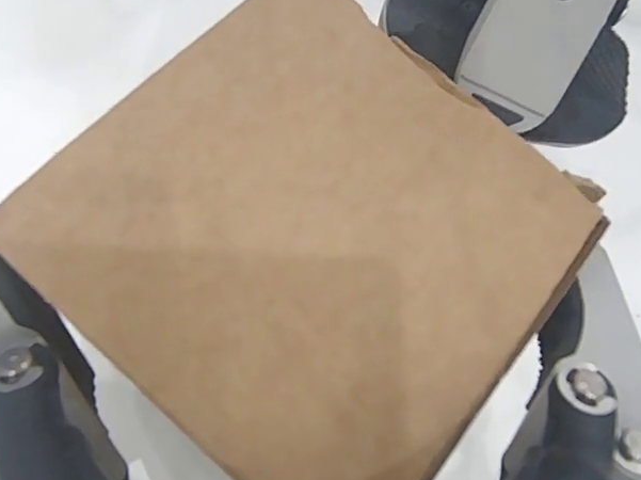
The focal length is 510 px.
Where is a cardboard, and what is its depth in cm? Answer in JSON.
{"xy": [314, 249], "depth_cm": 8.9}
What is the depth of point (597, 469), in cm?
7.0
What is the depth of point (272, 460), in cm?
7.7
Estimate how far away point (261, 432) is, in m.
0.078
